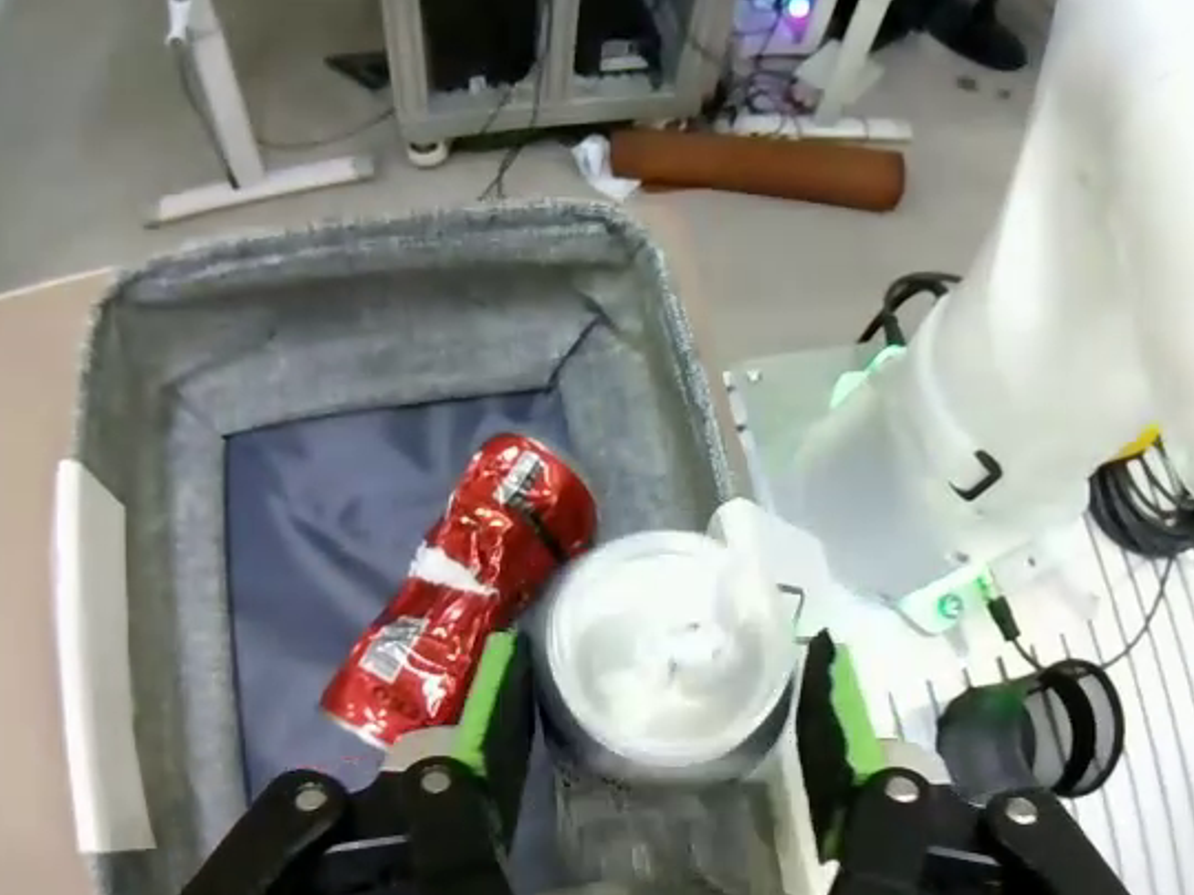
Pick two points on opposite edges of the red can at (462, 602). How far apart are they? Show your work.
Actual span ≈ 12.6 cm
Endpoints: (370, 741), (559, 458)
Span in the image = √((559 - 370)² + (741 - 458)²) = 340 px
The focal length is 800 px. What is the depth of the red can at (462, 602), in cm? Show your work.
Depth = focal length · actual span / span in the image = 800 · 12.6 / 340 = 29.6 cm
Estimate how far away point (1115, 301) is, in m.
0.251
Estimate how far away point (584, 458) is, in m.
0.350
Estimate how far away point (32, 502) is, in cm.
32.5
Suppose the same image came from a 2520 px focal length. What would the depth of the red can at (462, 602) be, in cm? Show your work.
Depth = focal length · actual span / span in the image = 2520 · 12.6 / 340 = 93.4 cm
